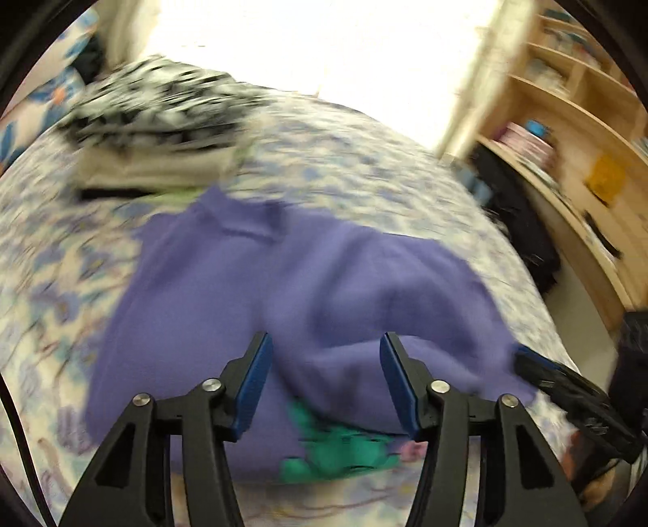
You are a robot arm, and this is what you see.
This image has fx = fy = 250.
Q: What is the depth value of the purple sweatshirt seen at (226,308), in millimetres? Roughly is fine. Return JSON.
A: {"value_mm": 196}
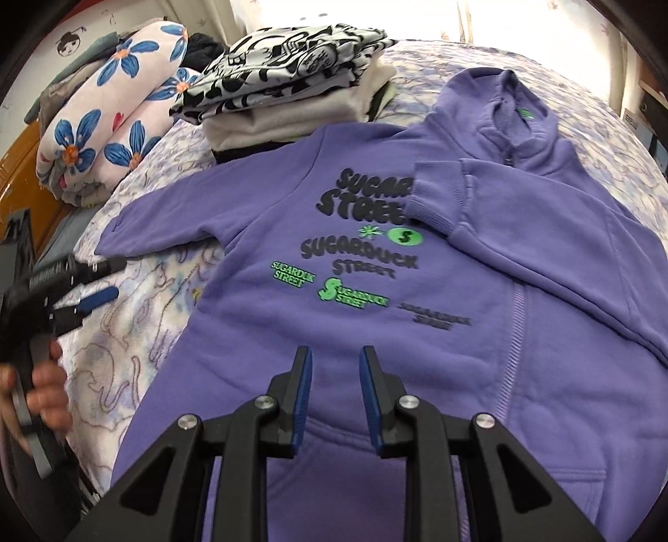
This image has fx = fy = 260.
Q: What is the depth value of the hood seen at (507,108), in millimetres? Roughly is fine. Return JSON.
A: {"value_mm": 251}
